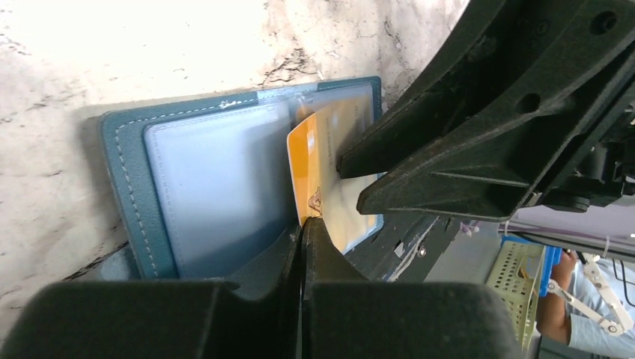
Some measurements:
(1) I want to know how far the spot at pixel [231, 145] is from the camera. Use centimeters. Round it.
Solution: 12 cm
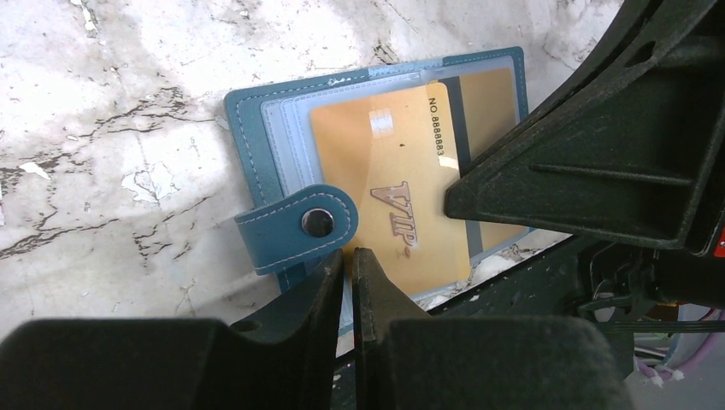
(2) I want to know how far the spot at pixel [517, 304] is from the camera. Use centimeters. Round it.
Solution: 22 cm
